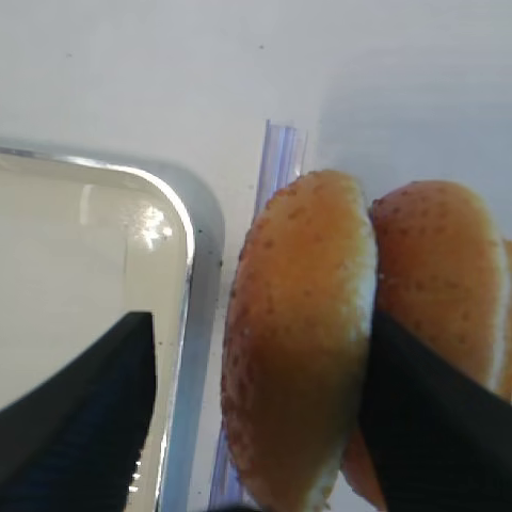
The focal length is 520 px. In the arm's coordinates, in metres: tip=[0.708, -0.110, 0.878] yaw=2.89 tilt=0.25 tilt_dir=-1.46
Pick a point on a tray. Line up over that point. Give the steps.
Tray: pixel (46, 244)
Spot straight below the gripper: (255, 346)
Gap right in the image ≈ -0.094 m
Gap up in the image ≈ 0.009 m
Image right, in the arm's axes = (cos(yaw), sin(yaw)) = (cos(2.89), sin(2.89)) = (-0.969, 0.249)
Image up, in the arm's axes = (-sin(yaw), cos(yaw)) = (-0.249, -0.969)
Move = gap right · image right + gap up · image up = -0.094 · (-0.969, 0.249) + 0.009 · (-0.249, -0.969) = (0.089, -0.032) m
New position = tip + move = (0.708, -0.110) + (0.089, -0.032) = (0.797, -0.142) m
Length of the move = √(0.089² + (-0.032)²) = 0.095 m
Lined up already (within 0.02 m)? 0.095 ≥ 0.02, so no
